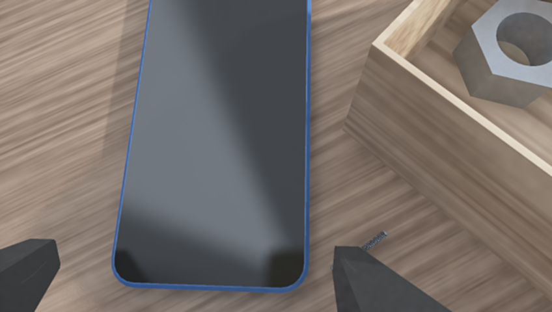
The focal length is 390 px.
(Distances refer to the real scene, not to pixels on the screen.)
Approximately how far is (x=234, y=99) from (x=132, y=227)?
2.66 inches

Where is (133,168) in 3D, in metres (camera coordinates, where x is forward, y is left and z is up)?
(0.162, 0.059, -0.005)

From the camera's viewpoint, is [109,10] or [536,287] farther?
[109,10]

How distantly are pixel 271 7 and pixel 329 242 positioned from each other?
110 mm

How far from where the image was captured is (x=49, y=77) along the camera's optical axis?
0.185m

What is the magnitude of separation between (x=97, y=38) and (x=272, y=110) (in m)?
0.097

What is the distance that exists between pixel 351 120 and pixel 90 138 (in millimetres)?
116

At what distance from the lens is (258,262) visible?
0.149 m

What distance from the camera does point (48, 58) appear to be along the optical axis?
0.619ft

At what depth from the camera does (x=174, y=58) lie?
176 mm

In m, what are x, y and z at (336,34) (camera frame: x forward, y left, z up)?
(0.186, -0.029, 0.058)

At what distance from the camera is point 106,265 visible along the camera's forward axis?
0.522 feet

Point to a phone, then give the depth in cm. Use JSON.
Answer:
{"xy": [219, 149], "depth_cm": 16.3}

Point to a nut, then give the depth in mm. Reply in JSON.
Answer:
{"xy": [496, 69], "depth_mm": 151}

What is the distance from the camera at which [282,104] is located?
0.168m

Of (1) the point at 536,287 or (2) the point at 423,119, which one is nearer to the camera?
(2) the point at 423,119

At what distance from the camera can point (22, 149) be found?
0.175 metres

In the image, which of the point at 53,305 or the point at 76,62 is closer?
the point at 53,305

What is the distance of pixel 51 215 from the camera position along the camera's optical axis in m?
0.166
